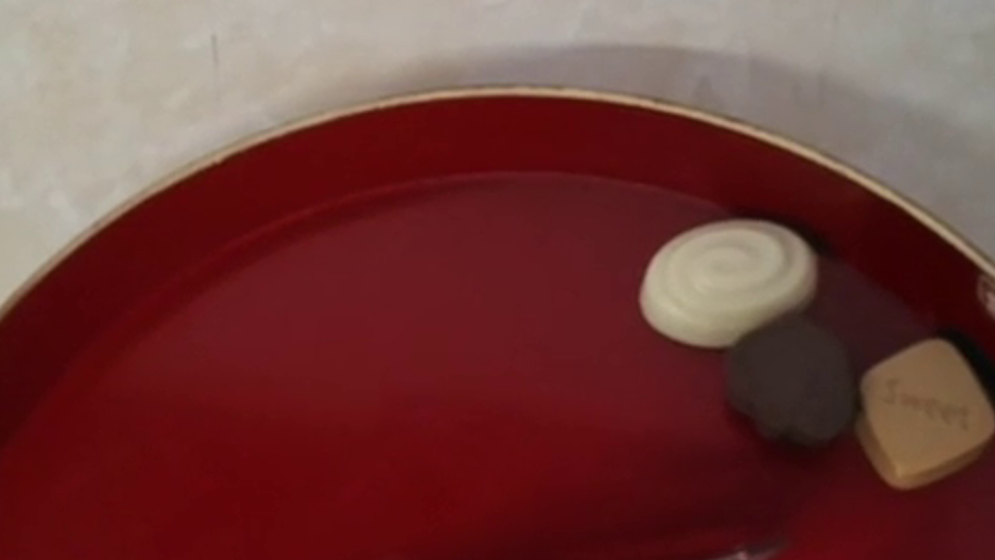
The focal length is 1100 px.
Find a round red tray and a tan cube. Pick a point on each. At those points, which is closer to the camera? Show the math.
Round red tray: at (340, 398), depth ≈ 25.4 cm
Tan cube: at (926, 420), depth ≈ 21.1 cm
Comparison: 21.1 < 25.4
Answer: tan cube
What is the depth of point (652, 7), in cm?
28.2
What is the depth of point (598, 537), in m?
0.227
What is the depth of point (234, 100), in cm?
29.9
